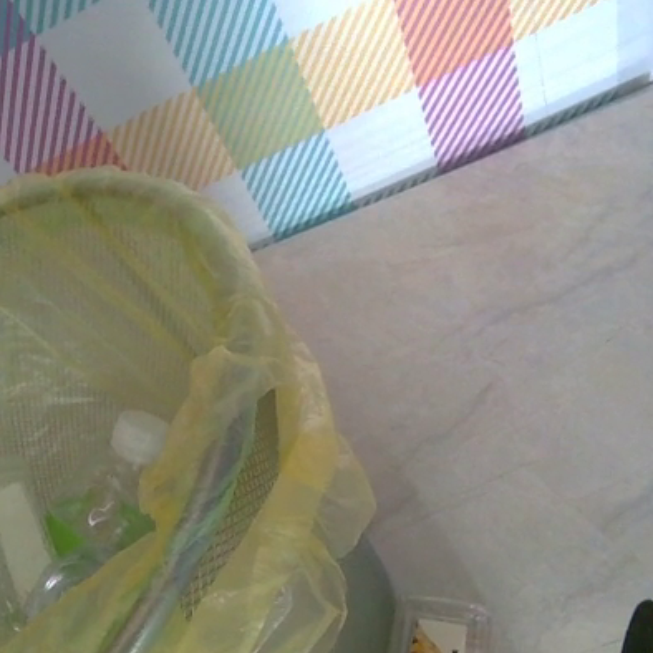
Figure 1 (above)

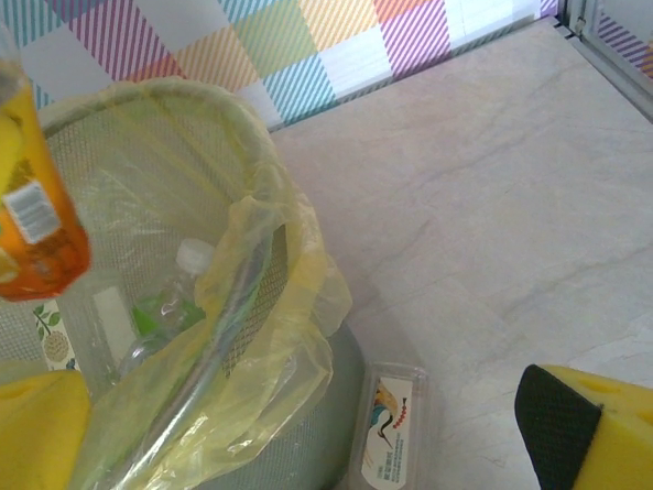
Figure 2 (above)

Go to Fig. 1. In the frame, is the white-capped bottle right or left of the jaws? left
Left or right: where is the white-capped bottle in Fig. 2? left
